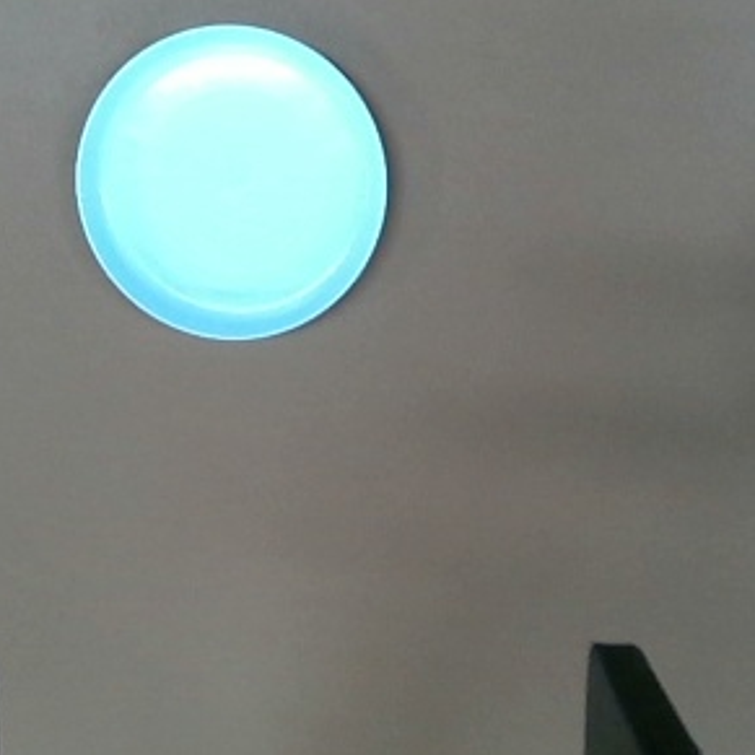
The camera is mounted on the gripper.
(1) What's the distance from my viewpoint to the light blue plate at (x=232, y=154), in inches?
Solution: The camera is 23.6 in from the light blue plate at (x=232, y=154).
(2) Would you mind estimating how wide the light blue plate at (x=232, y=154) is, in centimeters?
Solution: Around 18.4 cm, I'd say.
